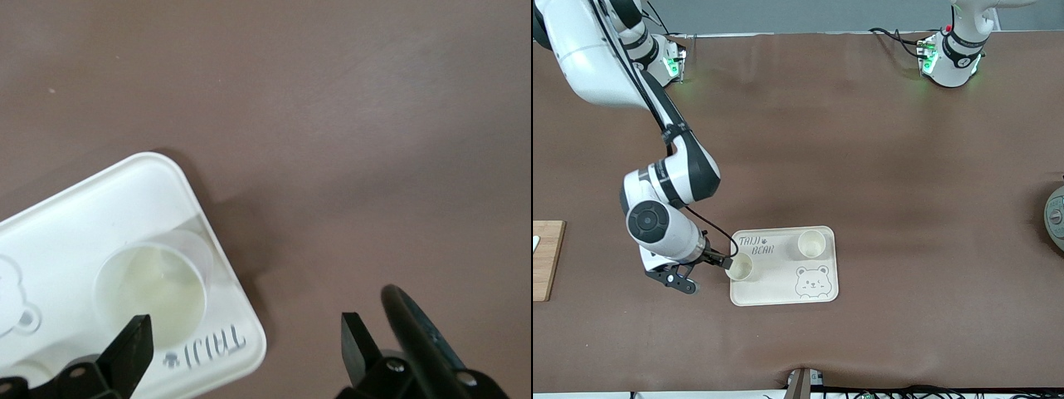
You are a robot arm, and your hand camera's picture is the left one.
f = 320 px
Compute the depth of the cup at (152,290) in camera coordinates. No need to be exact. Spell it out.
=> Twelve inches
L/R offset to the cup at (152,290) from the tips? No need to be exact. Spell it out.
=> Left by four inches
